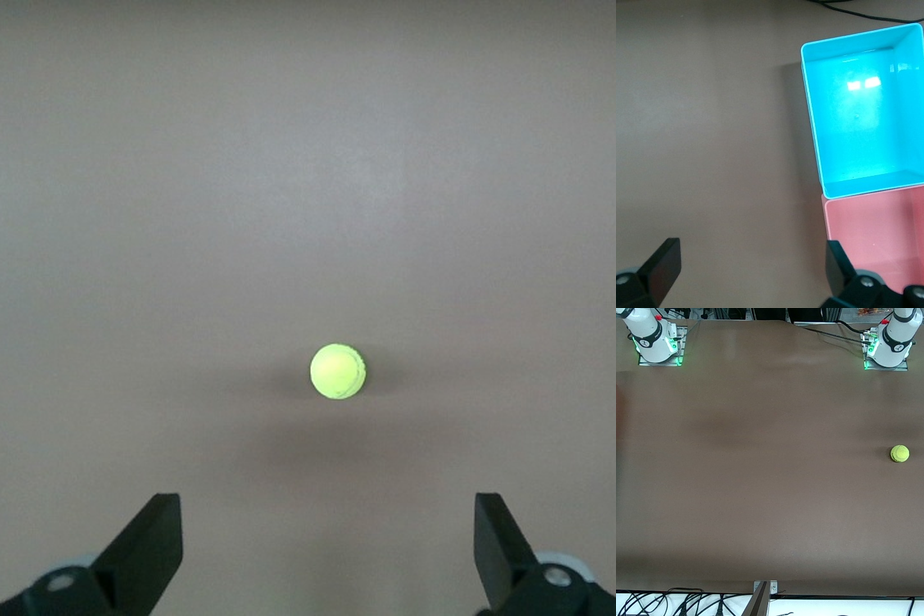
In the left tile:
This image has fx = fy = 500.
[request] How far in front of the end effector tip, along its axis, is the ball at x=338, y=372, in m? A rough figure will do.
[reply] 0.41 m in the pointing direction.
